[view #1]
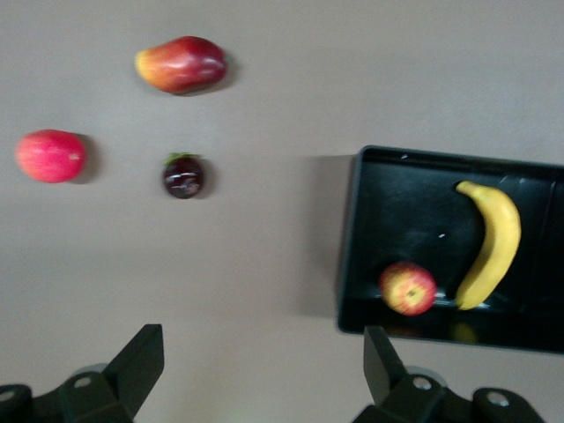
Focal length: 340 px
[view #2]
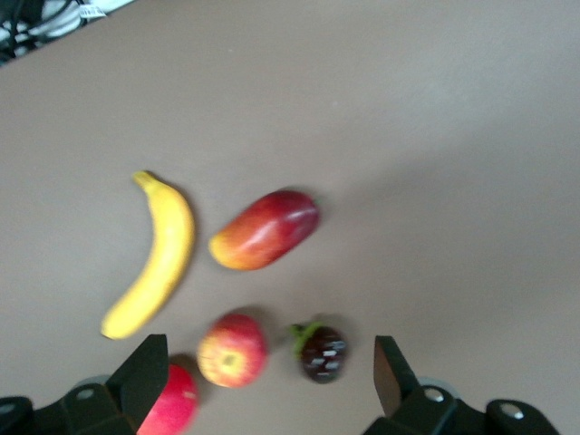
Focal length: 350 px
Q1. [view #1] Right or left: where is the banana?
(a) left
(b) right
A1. b

